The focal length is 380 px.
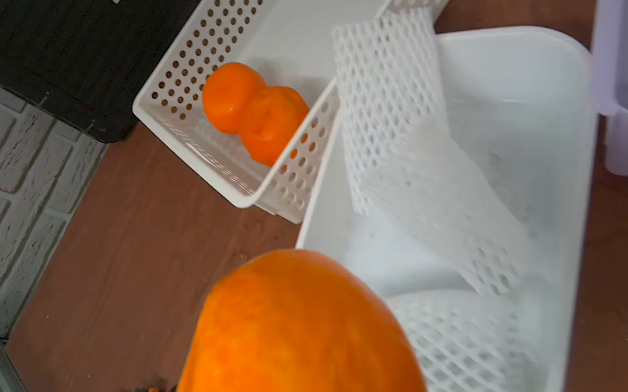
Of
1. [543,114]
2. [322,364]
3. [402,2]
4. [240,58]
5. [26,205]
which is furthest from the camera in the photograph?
[26,205]

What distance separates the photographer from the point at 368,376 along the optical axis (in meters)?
0.067

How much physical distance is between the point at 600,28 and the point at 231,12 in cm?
38.8

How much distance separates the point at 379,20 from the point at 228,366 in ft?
0.858

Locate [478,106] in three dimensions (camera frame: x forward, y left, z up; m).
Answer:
(0.303, -0.128, 0.066)

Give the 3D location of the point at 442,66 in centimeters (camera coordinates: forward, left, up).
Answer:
(29.0, -9.6, 9.2)

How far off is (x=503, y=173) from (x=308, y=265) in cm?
24.8

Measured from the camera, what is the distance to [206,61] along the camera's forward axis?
0.481m

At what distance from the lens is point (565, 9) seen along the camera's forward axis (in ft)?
1.018

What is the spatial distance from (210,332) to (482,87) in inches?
11.17

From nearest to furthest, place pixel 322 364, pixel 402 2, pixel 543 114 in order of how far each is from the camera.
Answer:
pixel 322 364, pixel 543 114, pixel 402 2

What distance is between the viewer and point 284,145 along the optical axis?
339 millimetres

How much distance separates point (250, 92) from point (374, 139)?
0.176m

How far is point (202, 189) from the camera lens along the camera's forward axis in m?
0.446

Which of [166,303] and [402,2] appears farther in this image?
[166,303]

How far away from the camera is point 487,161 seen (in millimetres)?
291

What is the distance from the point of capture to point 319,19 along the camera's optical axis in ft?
1.467

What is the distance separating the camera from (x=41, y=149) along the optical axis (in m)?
0.580

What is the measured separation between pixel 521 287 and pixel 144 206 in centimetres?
43.3

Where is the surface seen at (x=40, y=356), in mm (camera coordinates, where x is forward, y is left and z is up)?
(486, 369, -201)

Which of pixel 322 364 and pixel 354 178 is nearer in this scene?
pixel 322 364

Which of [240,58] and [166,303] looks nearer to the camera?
[166,303]

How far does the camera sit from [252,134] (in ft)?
1.139
